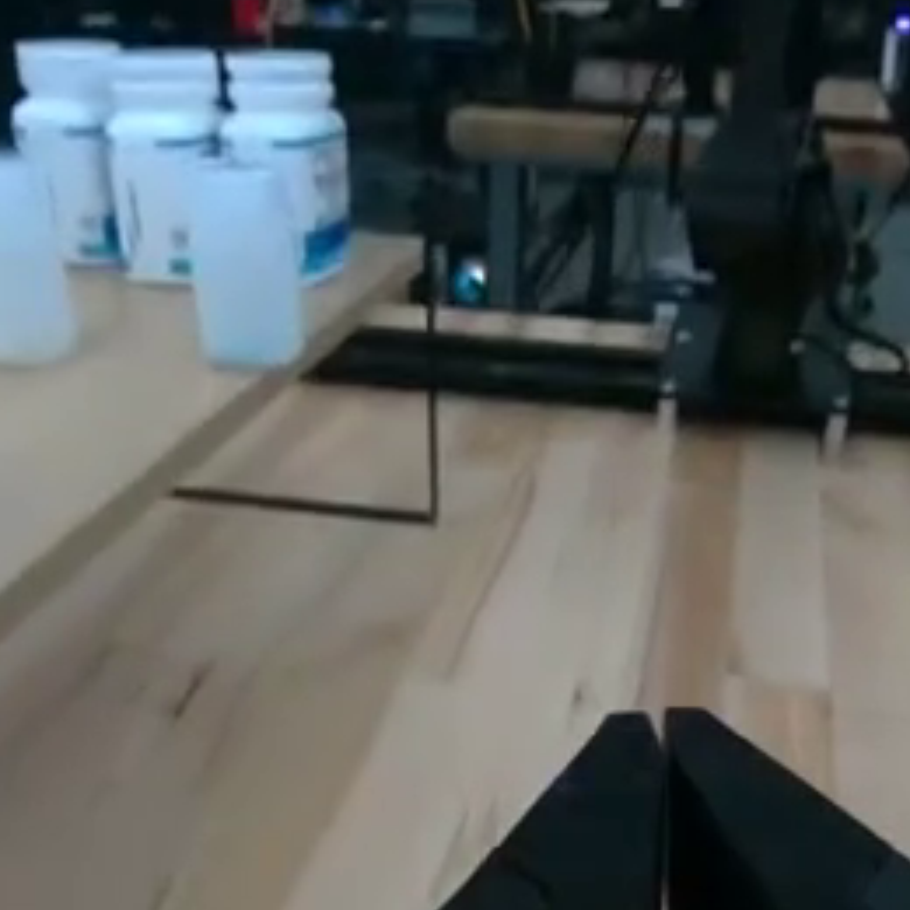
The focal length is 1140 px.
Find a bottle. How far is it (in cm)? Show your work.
Position in the image: (169, 110)
Edge pixels: (155, 282), (166, 83)
Size in the image = √((166 - 155)² + (282 - 83)²) = 199 px
True size ≈ 7.4 cm
Distance from the camera = focal length · true size / size in the image = 1140 · 7.4 / 199 = 42.4 cm
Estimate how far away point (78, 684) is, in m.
0.461
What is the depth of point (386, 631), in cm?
50.4
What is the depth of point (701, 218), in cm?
67.5
